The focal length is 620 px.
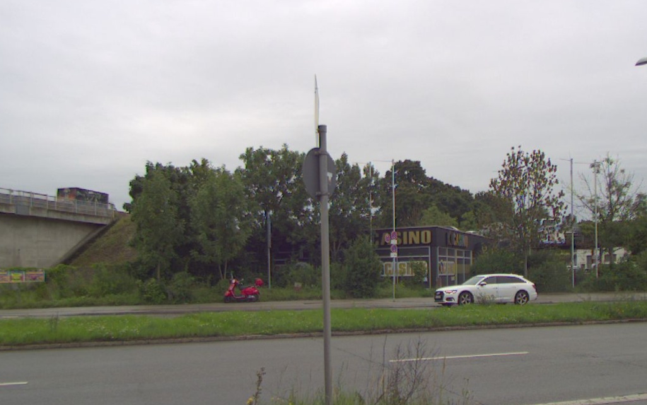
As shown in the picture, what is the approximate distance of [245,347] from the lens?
455 inches

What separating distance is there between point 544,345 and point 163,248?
23.6 m

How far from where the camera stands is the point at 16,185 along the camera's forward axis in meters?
48.5

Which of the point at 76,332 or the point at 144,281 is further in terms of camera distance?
the point at 144,281

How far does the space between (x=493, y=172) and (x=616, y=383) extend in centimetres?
3435

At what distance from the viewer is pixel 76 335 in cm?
1264

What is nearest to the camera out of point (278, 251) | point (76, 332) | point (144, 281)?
point (76, 332)

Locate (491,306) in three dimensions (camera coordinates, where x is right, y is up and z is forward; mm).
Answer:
(4653, -2781, 17074)

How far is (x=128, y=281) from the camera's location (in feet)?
109

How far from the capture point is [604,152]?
134 ft

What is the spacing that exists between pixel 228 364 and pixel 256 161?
3198cm

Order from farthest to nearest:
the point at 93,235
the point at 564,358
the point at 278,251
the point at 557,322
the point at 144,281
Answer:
the point at 93,235 > the point at 278,251 > the point at 144,281 > the point at 557,322 > the point at 564,358

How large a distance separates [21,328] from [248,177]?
95.6ft

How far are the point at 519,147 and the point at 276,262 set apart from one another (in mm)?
17053

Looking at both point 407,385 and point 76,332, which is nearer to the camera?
point 407,385

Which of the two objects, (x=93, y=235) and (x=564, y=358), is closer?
(x=564, y=358)

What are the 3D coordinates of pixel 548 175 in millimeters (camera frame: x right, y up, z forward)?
(13574, 1492, 38083)

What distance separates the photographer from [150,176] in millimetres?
37348

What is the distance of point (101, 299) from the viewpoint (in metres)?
30.2

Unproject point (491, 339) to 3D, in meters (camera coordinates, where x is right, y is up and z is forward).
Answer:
(3.42, -2.70, 12.50)

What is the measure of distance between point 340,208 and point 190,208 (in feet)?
31.3

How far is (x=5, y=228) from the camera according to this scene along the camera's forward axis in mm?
48503

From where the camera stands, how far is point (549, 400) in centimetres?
737
